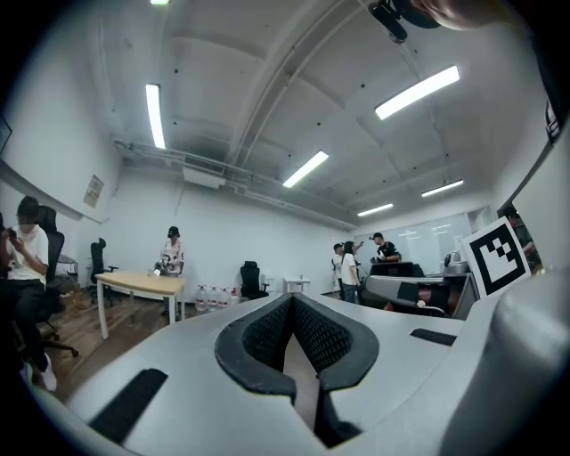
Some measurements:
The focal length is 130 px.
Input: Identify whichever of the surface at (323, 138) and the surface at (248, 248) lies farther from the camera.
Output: When the surface at (323, 138) and the surface at (248, 248) are compared by camera distance, the farther is the surface at (248, 248).
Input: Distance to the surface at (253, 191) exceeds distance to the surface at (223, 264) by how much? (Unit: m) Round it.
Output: Seen from the camera, the surface at (253, 191) lies further off than the surface at (223, 264) by about 0.7 metres.
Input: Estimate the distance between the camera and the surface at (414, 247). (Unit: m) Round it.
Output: Measured from the camera, the surface at (414, 247) is 3.7 metres away.
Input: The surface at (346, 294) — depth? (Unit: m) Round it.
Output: The camera sees the surface at (346, 294) at a depth of 2.2 metres.
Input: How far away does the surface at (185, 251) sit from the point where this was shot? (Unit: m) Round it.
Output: The depth of the surface at (185, 251) is 2.6 metres.
